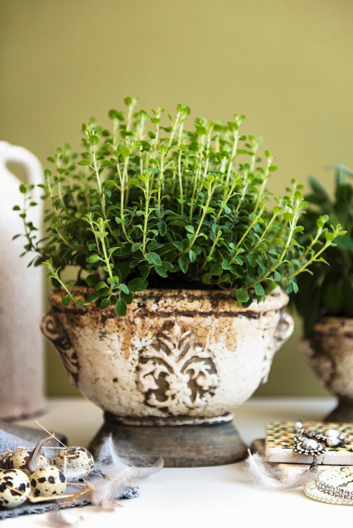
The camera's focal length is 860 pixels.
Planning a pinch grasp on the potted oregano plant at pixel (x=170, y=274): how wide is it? Approx. 0.289 m
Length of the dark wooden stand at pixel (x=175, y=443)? Approx. 0.126 m
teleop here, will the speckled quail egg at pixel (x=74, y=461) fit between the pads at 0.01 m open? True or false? False
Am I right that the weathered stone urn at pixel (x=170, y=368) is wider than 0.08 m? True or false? True
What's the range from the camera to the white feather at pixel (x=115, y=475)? Approx. 0.652 m
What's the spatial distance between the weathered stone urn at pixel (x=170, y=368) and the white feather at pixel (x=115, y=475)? Approx. 0.094 m
